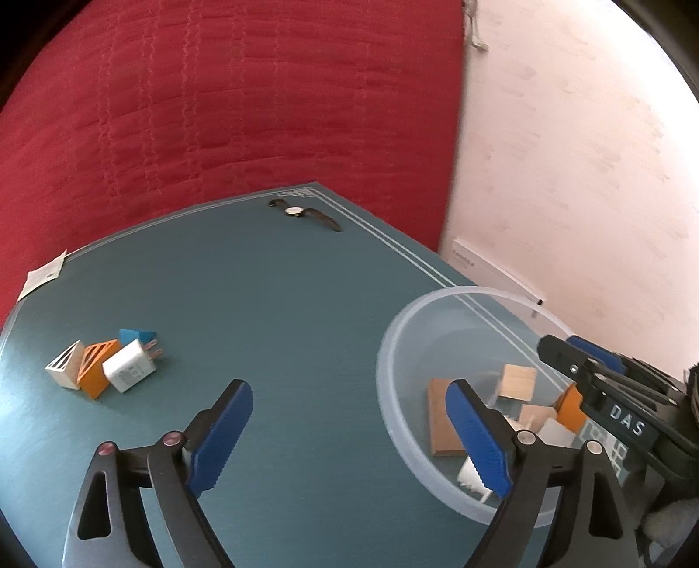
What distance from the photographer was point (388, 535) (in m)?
0.12

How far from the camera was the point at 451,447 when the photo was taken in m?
0.15

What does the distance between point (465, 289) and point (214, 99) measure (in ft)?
1.92

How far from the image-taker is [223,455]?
7.5cm

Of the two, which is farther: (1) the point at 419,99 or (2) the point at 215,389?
(1) the point at 419,99

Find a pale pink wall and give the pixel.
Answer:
(568, 153)

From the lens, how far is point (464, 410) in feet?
0.30

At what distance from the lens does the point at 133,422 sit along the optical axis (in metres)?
0.15

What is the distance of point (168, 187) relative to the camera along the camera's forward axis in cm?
43.9

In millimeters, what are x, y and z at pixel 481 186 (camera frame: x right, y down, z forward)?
(425, -401, 758)

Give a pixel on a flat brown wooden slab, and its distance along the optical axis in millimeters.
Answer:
[439, 420], 173 millimeters

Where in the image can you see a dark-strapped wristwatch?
(304, 213)

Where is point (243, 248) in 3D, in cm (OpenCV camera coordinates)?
(-15.4, -8.4, 35.4)

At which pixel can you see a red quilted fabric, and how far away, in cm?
[219, 109], 39.9 cm

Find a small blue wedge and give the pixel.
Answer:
[138, 337]

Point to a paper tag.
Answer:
[42, 278]

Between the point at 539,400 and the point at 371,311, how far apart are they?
0.623 feet

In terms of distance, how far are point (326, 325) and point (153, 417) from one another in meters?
0.18

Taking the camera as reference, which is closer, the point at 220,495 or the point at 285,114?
the point at 220,495

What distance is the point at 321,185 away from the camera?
59.3 cm

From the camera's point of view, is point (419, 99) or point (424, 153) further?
point (424, 153)

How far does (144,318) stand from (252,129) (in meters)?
0.46

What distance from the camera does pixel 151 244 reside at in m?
0.36
